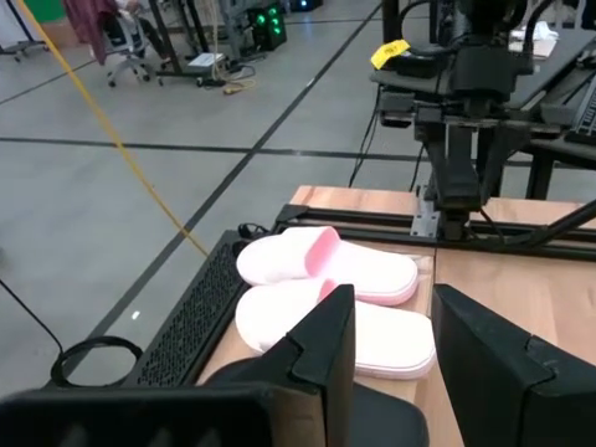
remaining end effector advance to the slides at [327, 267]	15.6 in.
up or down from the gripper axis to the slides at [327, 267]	Down.
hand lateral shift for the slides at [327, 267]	Left by 1.9 in.
